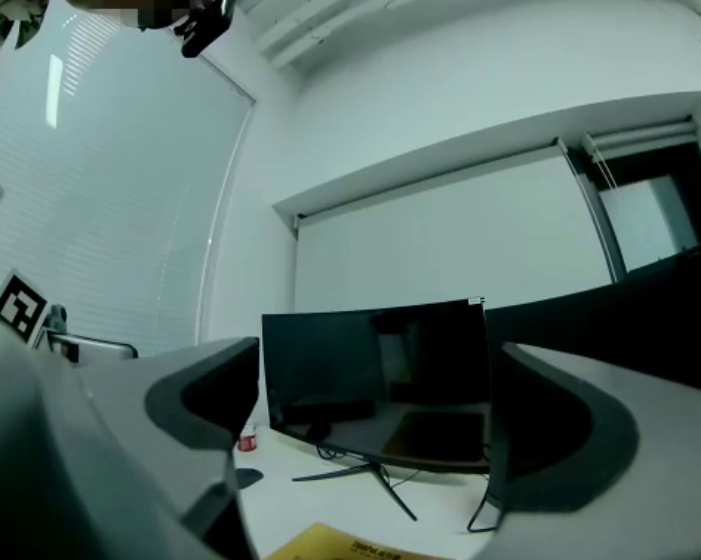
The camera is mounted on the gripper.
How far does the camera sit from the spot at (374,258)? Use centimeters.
89.0 centimeters

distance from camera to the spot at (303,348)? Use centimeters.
58.8 centimeters

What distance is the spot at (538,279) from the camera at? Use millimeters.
567 millimeters

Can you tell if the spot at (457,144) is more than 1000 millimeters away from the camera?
no

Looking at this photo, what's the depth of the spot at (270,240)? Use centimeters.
106.4 centimeters

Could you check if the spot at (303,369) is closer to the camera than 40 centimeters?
no

